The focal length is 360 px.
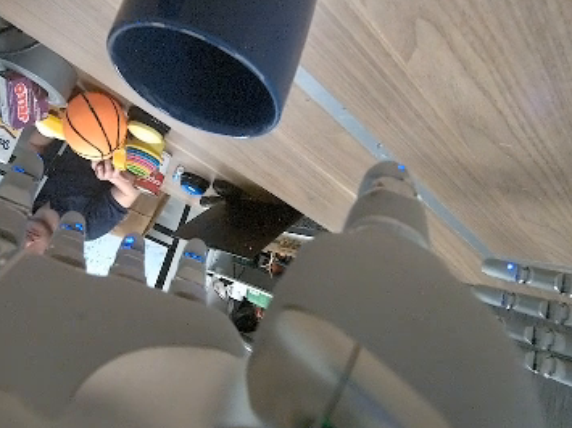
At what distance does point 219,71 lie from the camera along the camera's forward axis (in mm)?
203

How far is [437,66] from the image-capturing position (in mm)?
268

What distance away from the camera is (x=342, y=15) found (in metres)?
0.241

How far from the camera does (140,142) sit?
0.677m

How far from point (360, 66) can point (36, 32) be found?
0.353m

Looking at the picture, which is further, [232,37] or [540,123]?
[540,123]

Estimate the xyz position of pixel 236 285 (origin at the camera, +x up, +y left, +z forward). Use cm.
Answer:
(-41.2, 32.8, 224.4)

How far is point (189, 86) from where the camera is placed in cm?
19.1

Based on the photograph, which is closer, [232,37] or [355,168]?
[232,37]

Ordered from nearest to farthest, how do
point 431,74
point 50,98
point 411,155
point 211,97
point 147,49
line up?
point 147,49, point 211,97, point 431,74, point 411,155, point 50,98

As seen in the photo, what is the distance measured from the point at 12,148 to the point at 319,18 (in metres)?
0.755

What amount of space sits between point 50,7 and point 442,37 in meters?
0.333

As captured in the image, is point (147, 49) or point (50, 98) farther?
point (50, 98)

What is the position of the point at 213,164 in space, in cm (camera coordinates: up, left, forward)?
(10.2, 16.5, 78.1)

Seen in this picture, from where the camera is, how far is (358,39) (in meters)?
0.258

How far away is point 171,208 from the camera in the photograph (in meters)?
2.092

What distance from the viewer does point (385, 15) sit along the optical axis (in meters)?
0.235

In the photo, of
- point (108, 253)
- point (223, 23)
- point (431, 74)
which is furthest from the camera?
point (108, 253)

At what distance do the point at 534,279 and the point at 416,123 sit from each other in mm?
156

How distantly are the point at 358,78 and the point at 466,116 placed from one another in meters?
0.085

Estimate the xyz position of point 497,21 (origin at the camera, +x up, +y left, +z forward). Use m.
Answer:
(0.099, -0.111, 0.226)

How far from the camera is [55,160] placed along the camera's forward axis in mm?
1277

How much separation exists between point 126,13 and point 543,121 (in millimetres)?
291
